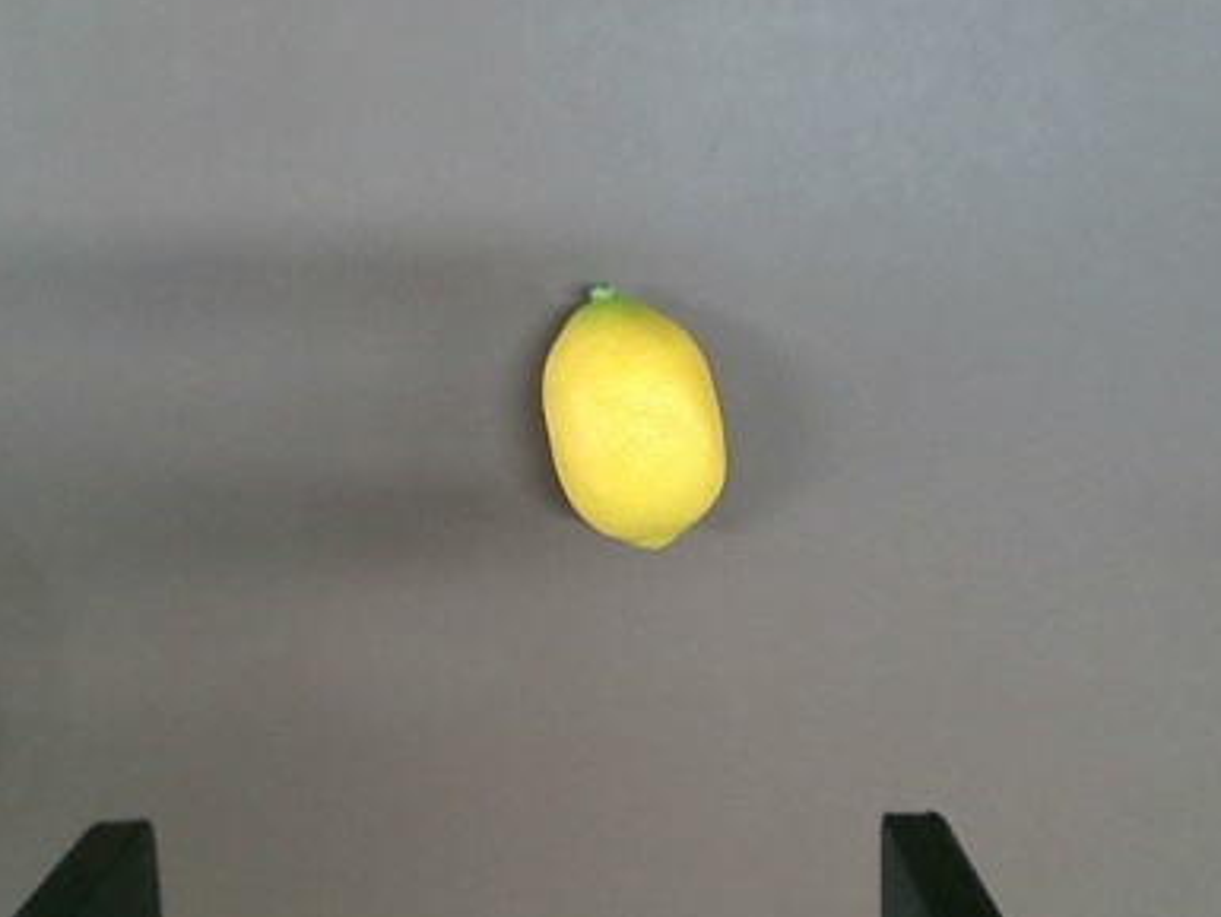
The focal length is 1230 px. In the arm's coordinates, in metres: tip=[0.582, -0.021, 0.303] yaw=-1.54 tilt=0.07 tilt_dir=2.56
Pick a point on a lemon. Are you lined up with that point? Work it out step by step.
Lemon: pixel (629, 395)
Spot straight below the gripper: (594, 432)
Gap right in the image ≈ 0.012 m
Gap up in the image ≈ 0.013 m
Image right, in the arm's axes = (cos(yaw), sin(yaw)) = (cos(-1.54), sin(-1.54)) = (0.031, -1.000)
Image up, in the arm's axes = (-sin(yaw), cos(yaw)) = (1.000, 0.031)
Move = gap right × image right + gap up × image up = 0.012 × (0.031, -1.000) + 0.013 × (1.000, 0.031) = (0.013, -0.012) m
Goal = tip + move = (0.582, -0.021) + (0.013, -0.012) = (0.595, -0.033) m
Distance to move = √(0.013² + (-0.012)²) = 0.018 m
Lined up (within 0.02 m)? 0.018 < 0.02, so yes
